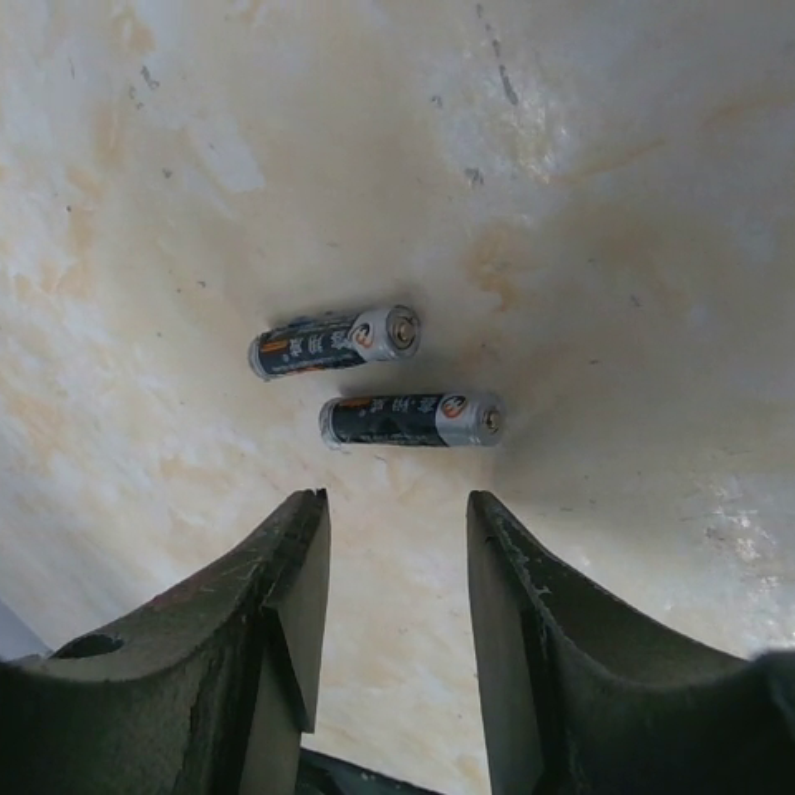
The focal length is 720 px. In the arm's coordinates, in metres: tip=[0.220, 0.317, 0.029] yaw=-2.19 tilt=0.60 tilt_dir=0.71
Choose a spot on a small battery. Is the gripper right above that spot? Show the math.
Small battery: pixel (449, 418)
Spot straight below the gripper: (430, 459)
Offset right in the picture ≈ 0.009 m
Offset up in the picture ≈ 0.024 m
Picture right, in the arm's axes = (cos(yaw), sin(yaw)) = (cos(-2.19), sin(-2.19)) = (-0.580, -0.814)
Picture up, in the arm's axes = (-sin(yaw), cos(yaw)) = (0.814, -0.580)
Move = offset right × picture right + offset up × picture up = 0.009 × (-0.580, -0.814) + 0.024 × (0.814, -0.580) = (0.014, -0.021) m
New position = tip + move = (0.220, 0.317) + (0.014, -0.021) = (0.234, 0.296) m
Distance to move = √(0.014² + (-0.021)²) = 0.025 m
Lined up (within 0.02 m)? 0.025 ≥ 0.02, so no
